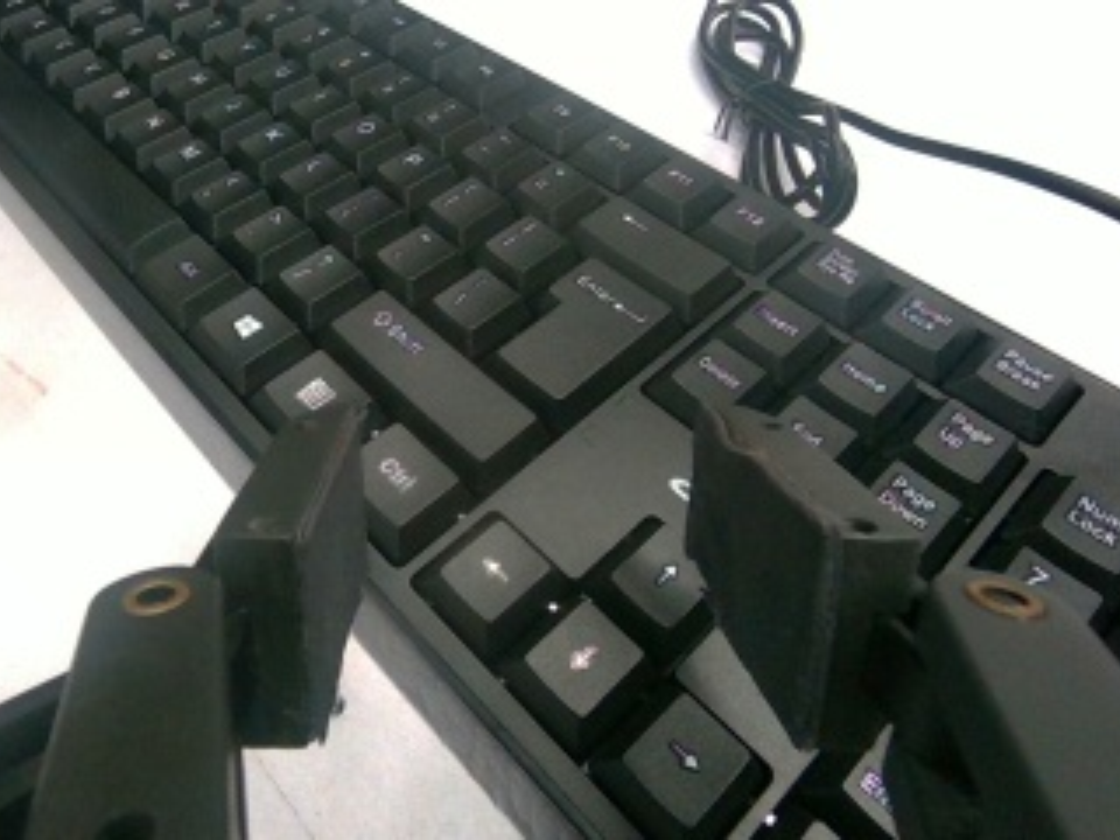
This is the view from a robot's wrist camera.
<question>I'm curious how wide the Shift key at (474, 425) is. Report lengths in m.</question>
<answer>0.017 m</answer>
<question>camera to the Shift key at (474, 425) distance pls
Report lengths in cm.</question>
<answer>13.7 cm</answer>
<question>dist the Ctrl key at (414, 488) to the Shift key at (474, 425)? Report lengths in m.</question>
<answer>0.016 m</answer>
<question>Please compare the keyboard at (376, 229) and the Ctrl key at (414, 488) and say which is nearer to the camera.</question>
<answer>the Ctrl key</answer>
